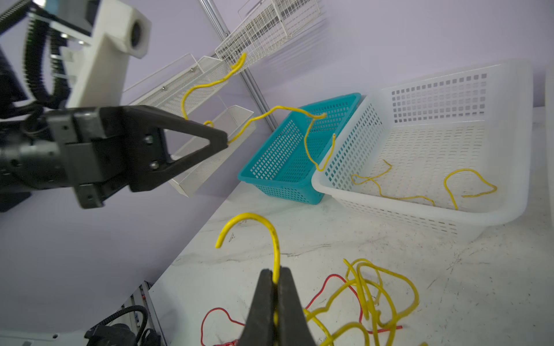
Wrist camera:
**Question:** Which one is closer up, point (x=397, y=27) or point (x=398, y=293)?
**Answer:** Point (x=398, y=293)

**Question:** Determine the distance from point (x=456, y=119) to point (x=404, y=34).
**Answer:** ~8.3 inches

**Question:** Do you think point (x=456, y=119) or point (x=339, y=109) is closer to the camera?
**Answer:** Point (x=456, y=119)

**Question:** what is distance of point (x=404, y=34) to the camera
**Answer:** ~17.0 inches

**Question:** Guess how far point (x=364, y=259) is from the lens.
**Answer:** ~13.0 inches

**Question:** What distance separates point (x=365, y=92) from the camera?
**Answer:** ~22.4 inches

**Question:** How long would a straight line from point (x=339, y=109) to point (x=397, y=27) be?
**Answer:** ~8.7 inches

